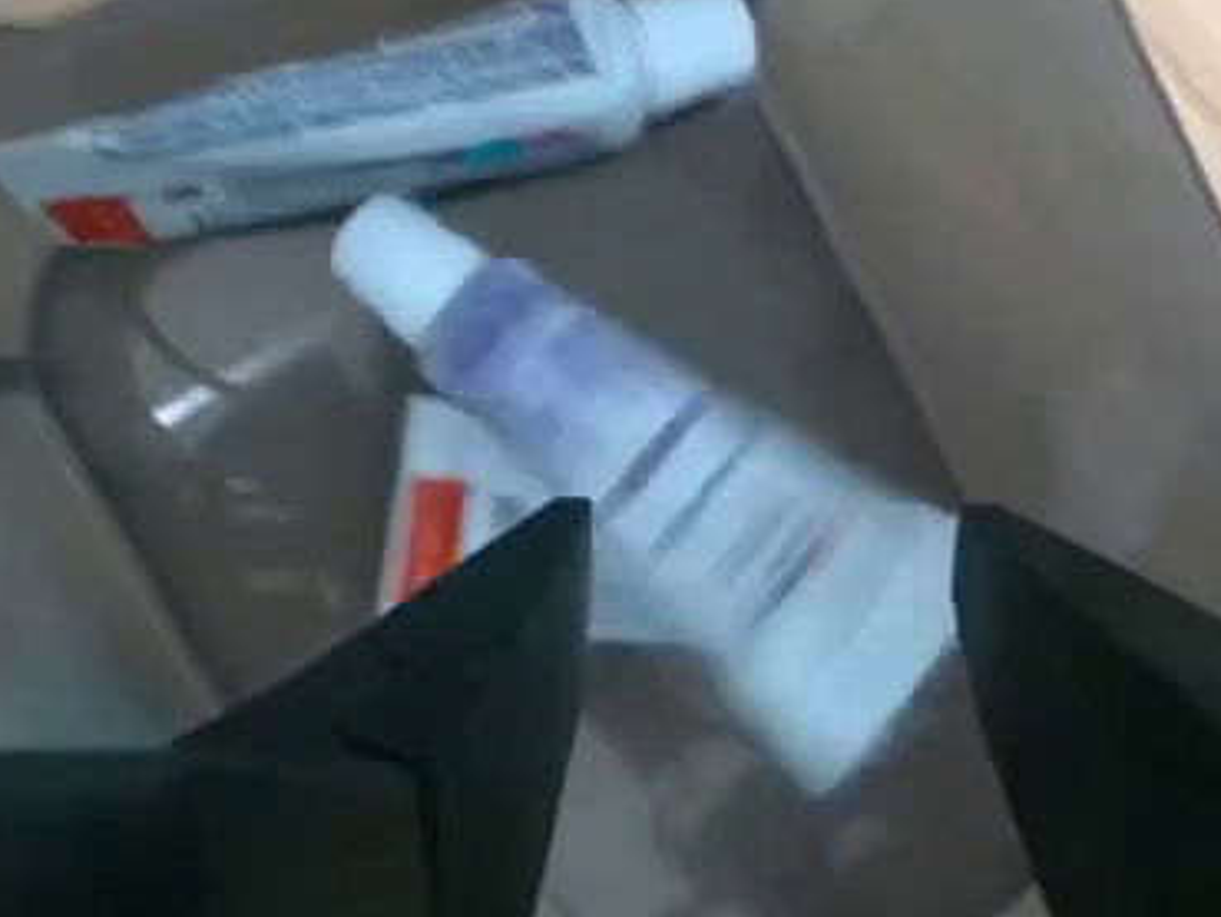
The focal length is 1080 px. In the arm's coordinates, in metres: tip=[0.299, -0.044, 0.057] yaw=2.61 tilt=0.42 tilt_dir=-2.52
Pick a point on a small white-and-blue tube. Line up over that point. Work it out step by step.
Small white-and-blue tube: pixel (633, 471)
Where the gripper would land: (707, 496)
Error right in the image ≈ -0.011 m
Error up in the image ≈ 0.004 m
Image right, in the arm's axes = (cos(yaw), sin(yaw)) = (cos(2.61), sin(2.61)) = (-0.862, 0.507)
Image up, in the arm's axes = (-sin(yaw), cos(yaw)) = (-0.507, -0.862)
Move = error right * image right + error up * image up = -0.011 * (-0.862, 0.507) + 0.004 * (-0.507, -0.862) = (0.007, -0.009) m
New position = tip + move = (0.299, -0.044) + (0.007, -0.009) = (0.306, -0.053) m
Length of the move = sqrt(0.007^2 + (-0.009)^2) = 0.011 m
Lined up to begin with (within 0.02 m)? 0.011 < 0.02, so yes
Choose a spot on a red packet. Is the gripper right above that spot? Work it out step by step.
Red packet: pixel (421, 534)
Where the gripper would land: (707, 496)
Error right in the image ≈ -0.039 m
Error up in the image ≈ -0.006 m
Image right, in the arm's axes = (cos(yaw), sin(yaw)) = (cos(2.61), sin(2.61)) = (-0.862, 0.507)
Image up, in the arm's axes = (-sin(yaw), cos(yaw)) = (-0.507, -0.862)
Move = error right * image right + error up * image up = -0.039 * (-0.862, 0.507) + (-0.006) * (-0.507, -0.862) = (0.037, -0.015) m
New position = tip + move = (0.299, -0.044) + (0.037, -0.015) = (0.336, -0.059) m
Length of the move = sqrt(0.037^2 + (-0.015)^2) = 0.040 m
Lined up (within 0.02 m)? 0.040 >= 0.02, so no
